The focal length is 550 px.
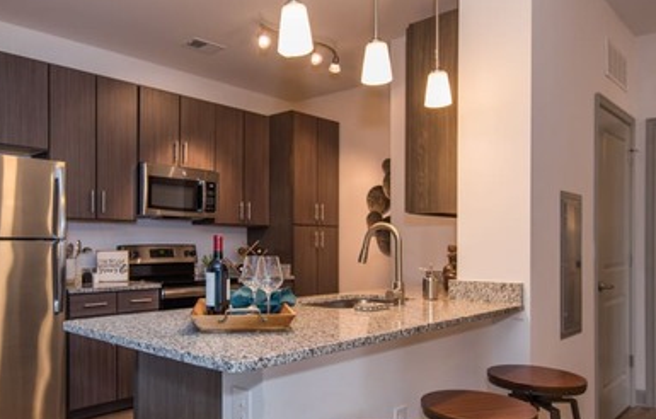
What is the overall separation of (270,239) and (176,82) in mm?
1661

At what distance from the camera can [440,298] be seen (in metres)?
2.87

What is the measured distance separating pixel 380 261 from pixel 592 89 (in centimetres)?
219

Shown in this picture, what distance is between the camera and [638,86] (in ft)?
14.3

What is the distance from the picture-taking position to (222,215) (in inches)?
190

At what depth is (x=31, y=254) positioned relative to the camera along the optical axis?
10.2 ft

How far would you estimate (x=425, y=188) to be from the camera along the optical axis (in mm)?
3239

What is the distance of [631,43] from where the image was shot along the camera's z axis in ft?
14.0

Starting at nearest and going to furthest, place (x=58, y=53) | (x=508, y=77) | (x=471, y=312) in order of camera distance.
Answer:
1. (x=471, y=312)
2. (x=508, y=77)
3. (x=58, y=53)

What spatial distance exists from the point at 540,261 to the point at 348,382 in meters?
1.35

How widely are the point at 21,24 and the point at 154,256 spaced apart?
197 centimetres

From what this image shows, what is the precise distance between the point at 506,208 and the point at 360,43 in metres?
2.14

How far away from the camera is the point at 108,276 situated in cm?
391

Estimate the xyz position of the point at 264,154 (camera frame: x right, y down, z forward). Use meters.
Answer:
(-0.61, -0.52, 5.22)

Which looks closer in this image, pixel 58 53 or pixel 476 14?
pixel 476 14

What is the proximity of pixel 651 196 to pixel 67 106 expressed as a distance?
4272 millimetres

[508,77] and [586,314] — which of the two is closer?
[508,77]

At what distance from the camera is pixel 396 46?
4.19 metres

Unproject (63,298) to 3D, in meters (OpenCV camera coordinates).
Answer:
(-1.66, 0.56, 3.29)

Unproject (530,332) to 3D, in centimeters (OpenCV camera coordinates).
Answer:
(95, 59, 265)

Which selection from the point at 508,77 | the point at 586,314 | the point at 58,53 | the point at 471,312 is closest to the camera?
the point at 471,312

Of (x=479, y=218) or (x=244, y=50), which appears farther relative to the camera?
(x=244, y=50)

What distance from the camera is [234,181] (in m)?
4.93
